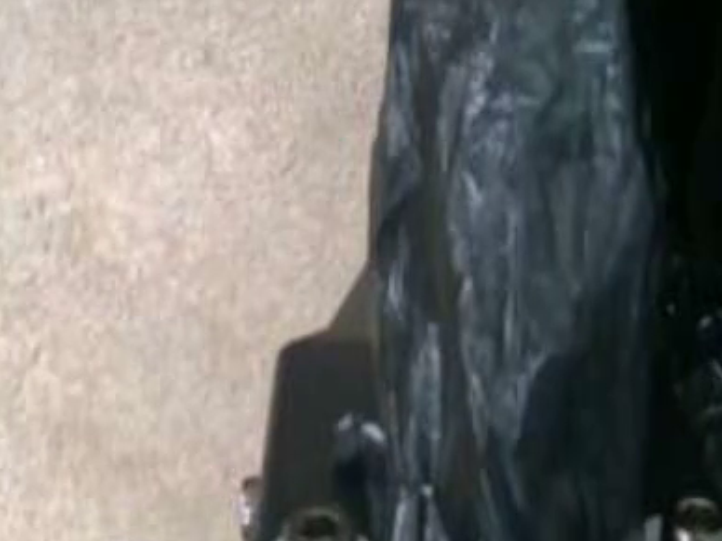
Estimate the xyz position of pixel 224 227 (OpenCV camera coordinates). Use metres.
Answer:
(-0.052, -0.012, 0.353)

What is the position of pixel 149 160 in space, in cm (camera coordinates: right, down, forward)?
(-8.4, -3.2, 36.5)

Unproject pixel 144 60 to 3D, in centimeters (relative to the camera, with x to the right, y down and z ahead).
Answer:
(-8.9, -6.4, 38.1)

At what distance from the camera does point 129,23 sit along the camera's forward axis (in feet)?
1.273

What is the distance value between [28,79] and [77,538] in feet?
0.493

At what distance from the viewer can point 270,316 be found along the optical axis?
1.115 ft

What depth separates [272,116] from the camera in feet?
1.210

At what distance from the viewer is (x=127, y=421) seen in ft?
1.079

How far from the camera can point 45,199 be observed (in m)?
0.361

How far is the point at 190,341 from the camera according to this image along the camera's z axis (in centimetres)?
33.8

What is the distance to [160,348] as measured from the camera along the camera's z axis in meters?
0.338

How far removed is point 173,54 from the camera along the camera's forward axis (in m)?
0.382

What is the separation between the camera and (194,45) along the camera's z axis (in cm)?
38.3

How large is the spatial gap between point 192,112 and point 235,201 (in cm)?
3.7
